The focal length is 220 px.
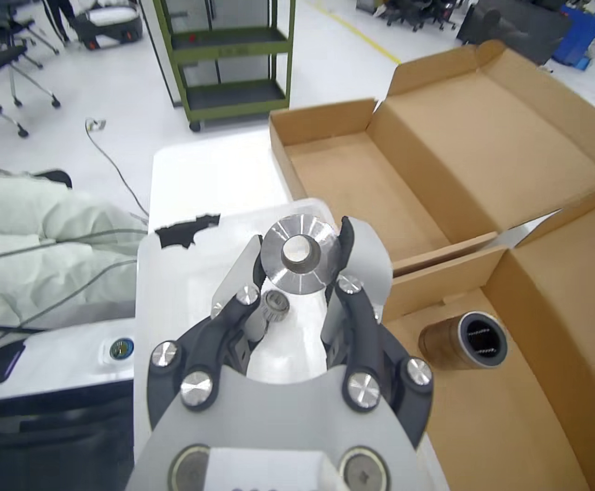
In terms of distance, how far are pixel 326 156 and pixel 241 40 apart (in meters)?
1.189

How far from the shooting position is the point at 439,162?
31.8 centimetres

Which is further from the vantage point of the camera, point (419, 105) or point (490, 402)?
point (419, 105)

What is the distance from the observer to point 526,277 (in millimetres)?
223

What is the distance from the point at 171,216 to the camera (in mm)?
349

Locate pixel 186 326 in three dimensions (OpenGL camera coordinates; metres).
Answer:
(-0.125, -0.109, -0.264)

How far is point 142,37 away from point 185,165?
3116 millimetres

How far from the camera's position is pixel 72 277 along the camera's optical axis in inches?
17.53

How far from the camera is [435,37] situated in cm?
252.1

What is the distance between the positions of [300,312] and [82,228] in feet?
1.900

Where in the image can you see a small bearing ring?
[274, 305]

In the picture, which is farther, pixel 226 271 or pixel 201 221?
pixel 226 271

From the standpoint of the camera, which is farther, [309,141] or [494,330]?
[309,141]

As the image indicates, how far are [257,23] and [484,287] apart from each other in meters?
1.707

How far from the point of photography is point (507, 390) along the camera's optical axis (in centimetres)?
21.8

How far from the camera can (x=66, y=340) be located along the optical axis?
18.11 inches

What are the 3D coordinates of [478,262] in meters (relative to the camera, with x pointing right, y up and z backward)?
(0.213, -0.030, -0.238)

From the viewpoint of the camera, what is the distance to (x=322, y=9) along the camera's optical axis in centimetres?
286.7
